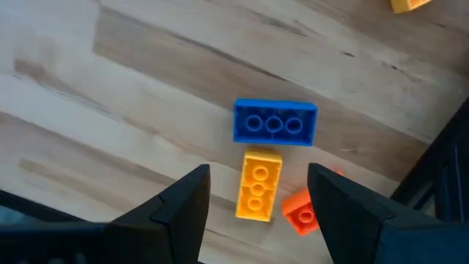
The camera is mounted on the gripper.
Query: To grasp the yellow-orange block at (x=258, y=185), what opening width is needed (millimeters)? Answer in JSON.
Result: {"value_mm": 33}
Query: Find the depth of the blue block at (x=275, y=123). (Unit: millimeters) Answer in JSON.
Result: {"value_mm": 187}
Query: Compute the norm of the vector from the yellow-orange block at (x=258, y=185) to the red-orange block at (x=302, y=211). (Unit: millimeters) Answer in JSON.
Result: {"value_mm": 50}
